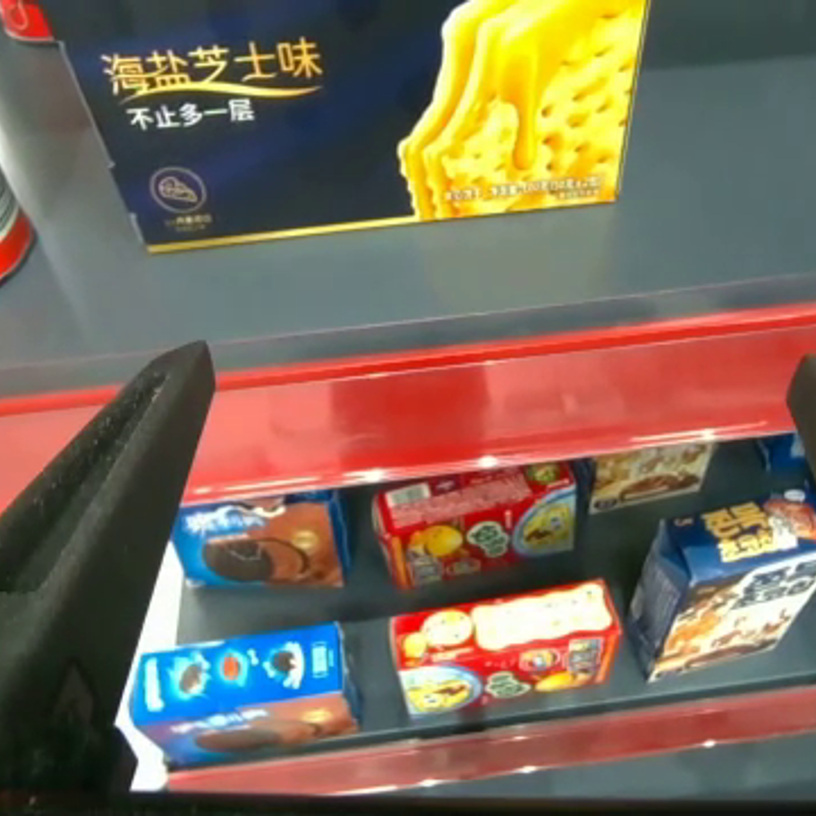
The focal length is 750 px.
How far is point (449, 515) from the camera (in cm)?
52.4
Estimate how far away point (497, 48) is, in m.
0.20
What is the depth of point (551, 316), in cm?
21.2
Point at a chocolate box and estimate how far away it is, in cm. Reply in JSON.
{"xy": [495, 649], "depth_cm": 45.9}
